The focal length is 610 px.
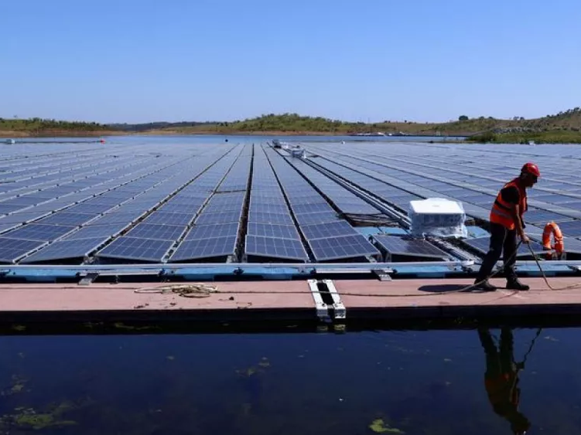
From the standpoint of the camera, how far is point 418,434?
580 centimetres

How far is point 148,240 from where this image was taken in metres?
12.5

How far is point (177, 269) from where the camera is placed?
10.6 m

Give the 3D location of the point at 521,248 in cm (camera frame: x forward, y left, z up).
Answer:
(1187, -453, -61)

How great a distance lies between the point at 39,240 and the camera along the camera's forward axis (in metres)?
12.7

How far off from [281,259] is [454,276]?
3108 millimetres

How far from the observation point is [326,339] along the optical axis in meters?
8.26

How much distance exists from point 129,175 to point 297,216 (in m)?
17.7

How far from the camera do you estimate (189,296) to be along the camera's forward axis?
30.3 ft

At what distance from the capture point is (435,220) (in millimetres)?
13414

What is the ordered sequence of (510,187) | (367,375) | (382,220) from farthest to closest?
1. (382,220)
2. (510,187)
3. (367,375)

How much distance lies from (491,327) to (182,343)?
14.1 feet

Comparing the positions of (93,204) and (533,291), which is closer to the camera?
(533,291)

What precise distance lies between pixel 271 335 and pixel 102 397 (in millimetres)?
2520

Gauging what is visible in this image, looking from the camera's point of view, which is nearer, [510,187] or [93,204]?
[510,187]

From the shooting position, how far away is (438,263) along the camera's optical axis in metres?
11.0

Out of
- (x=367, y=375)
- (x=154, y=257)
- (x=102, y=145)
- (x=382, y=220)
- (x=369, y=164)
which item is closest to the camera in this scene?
(x=367, y=375)

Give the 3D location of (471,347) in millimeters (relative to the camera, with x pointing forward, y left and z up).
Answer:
(7951, -2379, -1708)

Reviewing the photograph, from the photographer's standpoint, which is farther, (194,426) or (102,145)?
(102,145)

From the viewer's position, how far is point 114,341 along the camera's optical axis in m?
8.20

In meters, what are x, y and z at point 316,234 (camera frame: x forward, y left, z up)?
(13.21, -0.56, -0.37)

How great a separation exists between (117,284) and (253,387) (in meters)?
3.95

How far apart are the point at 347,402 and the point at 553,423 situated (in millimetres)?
2064
